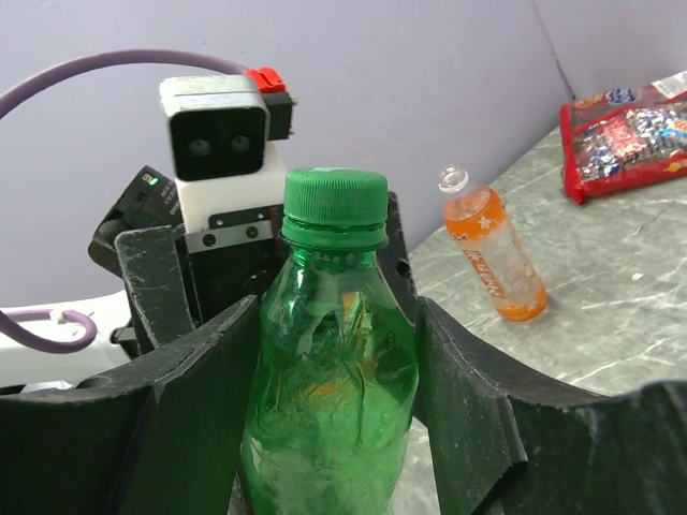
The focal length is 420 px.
Should a gripper that must stay clear of the white cap at 454,177 avoid moving right from the bottle at 333,392, as seen by the camera? Answer in JSON.
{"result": "yes"}

Suppose a caption reads 'the bottle at 333,392 appears on the right side of the white cap at 454,177'. Is the caption correct? Answer in JSON.
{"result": "no"}

Of the white cap at 454,177 and the bottle at 333,392, is the bottle at 333,392 the one that isn't nearer the camera? Answer in JSON.
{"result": "no"}

